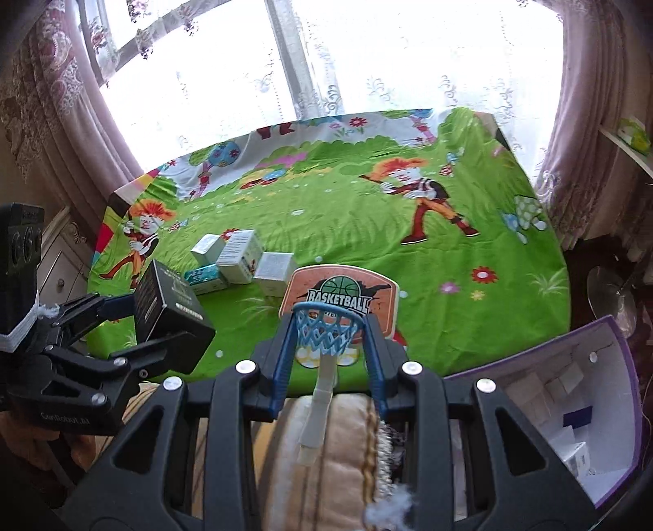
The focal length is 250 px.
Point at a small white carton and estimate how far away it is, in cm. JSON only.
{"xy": [239, 259], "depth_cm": 31.0}
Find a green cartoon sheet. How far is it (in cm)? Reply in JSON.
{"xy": [418, 198], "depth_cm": 39.0}
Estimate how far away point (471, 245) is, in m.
0.301
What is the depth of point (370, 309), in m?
0.134
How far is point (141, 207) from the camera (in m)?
0.497
